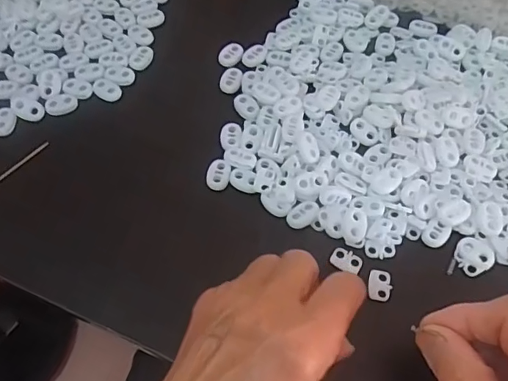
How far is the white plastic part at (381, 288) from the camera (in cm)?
29.1
